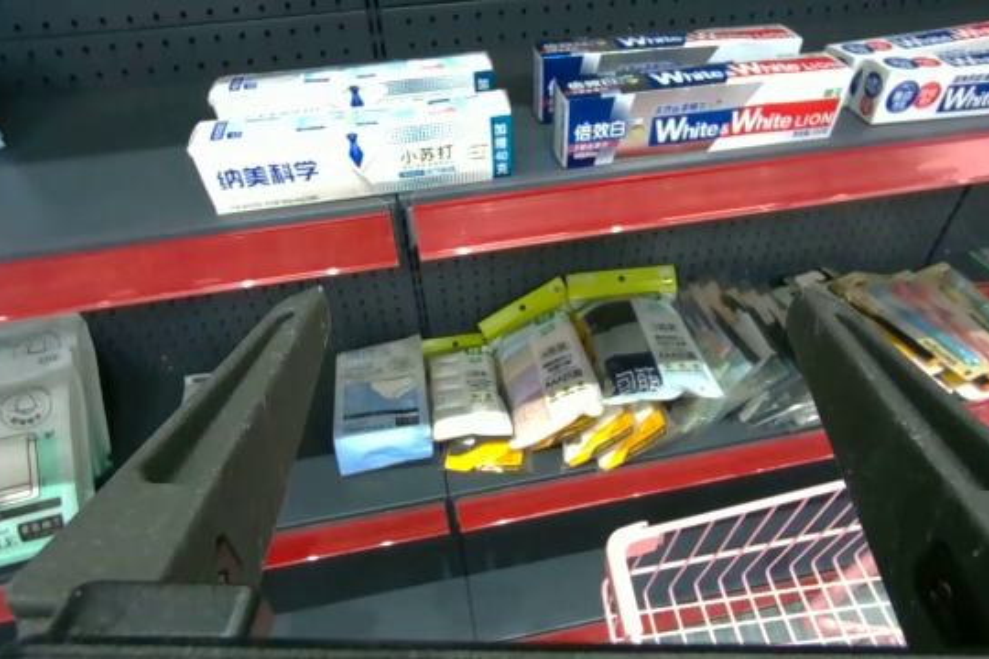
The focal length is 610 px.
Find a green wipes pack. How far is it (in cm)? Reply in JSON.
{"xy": [8, 454], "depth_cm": 69.3}
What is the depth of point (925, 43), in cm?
51.4
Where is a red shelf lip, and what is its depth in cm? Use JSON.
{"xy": [508, 220], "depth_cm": 43.8}
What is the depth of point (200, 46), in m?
0.59
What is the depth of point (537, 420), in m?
0.73
